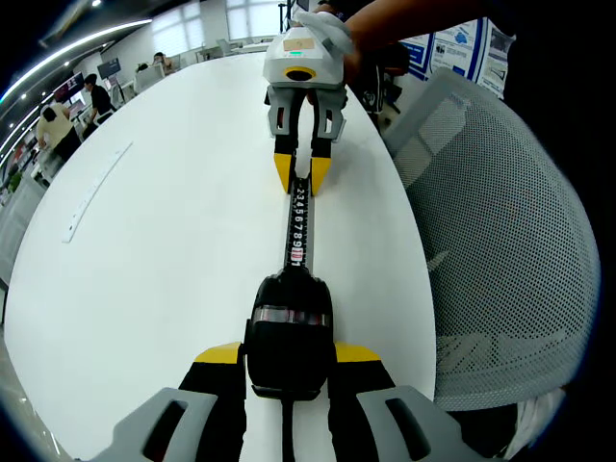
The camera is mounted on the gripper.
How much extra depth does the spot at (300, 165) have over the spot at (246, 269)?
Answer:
74 mm
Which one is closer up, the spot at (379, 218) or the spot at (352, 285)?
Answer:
the spot at (352, 285)
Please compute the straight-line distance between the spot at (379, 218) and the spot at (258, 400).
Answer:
228 mm
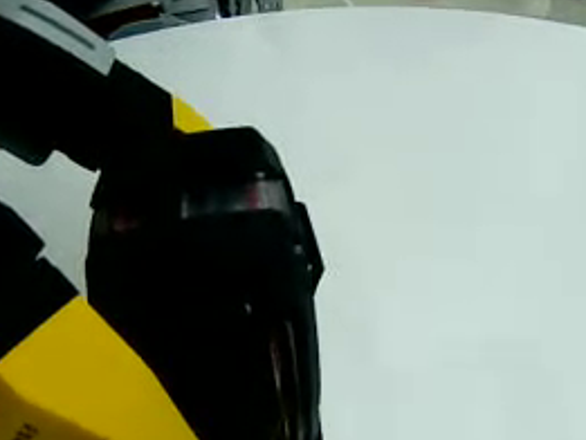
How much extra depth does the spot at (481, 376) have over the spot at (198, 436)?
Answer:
66 mm
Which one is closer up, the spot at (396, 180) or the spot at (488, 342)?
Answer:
the spot at (488, 342)
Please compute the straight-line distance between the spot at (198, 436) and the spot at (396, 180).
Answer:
171 mm
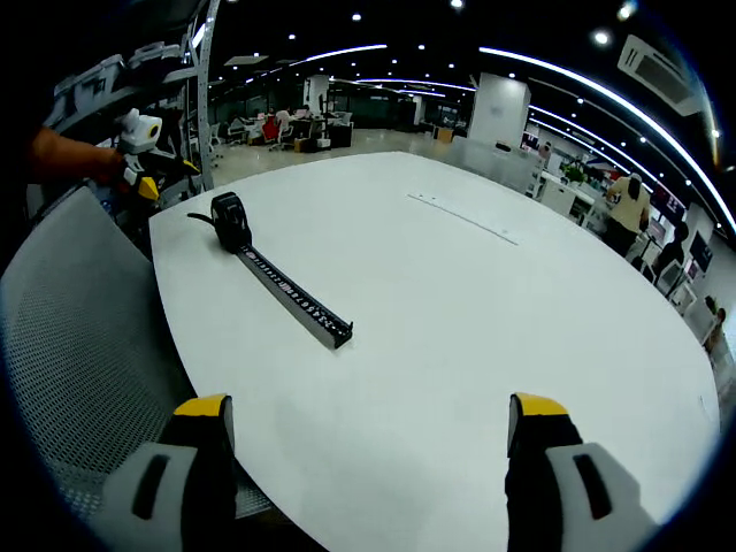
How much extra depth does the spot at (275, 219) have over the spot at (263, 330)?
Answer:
196 mm
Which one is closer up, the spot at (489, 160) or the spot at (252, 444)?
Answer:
the spot at (252, 444)
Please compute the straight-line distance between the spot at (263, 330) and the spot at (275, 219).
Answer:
275 mm
